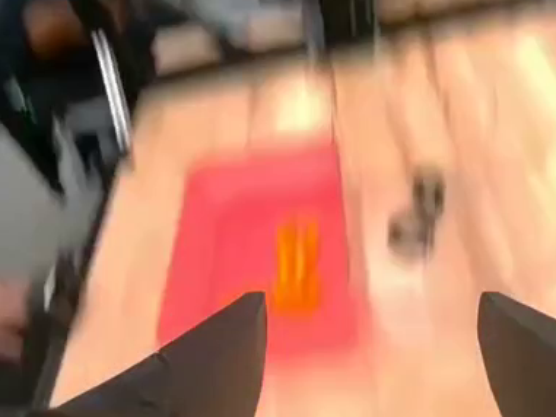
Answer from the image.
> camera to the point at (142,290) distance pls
~56.2 centimetres
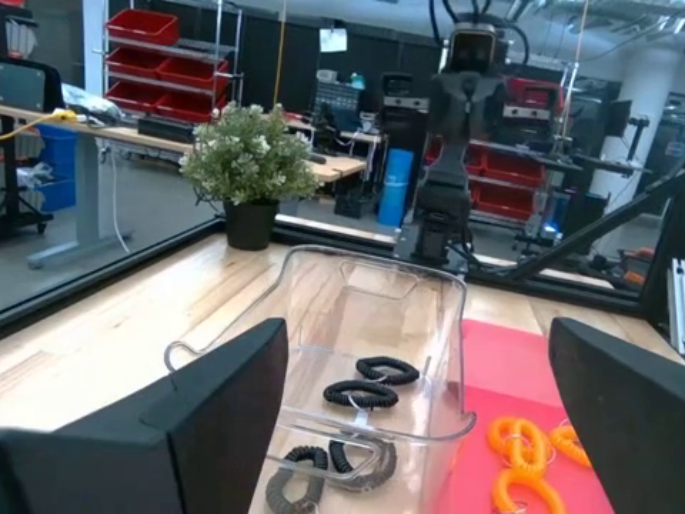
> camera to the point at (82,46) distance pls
~432.9 centimetres
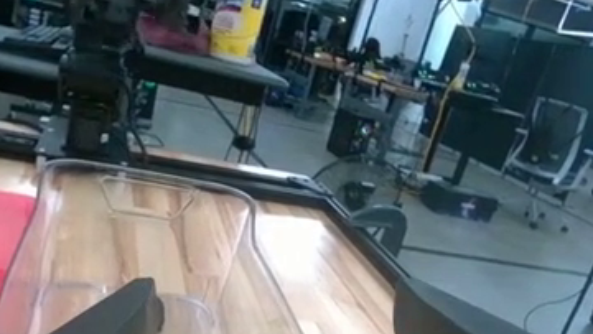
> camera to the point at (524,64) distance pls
~470.5 centimetres
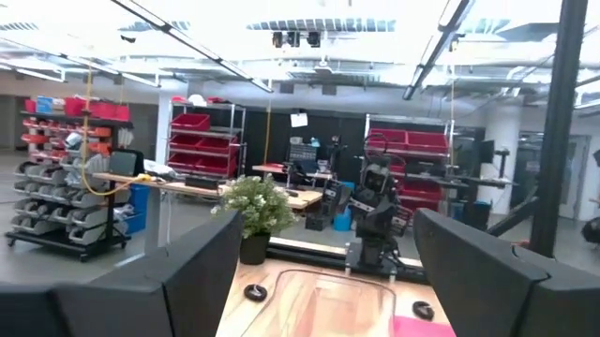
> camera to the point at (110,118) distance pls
~305.6 centimetres
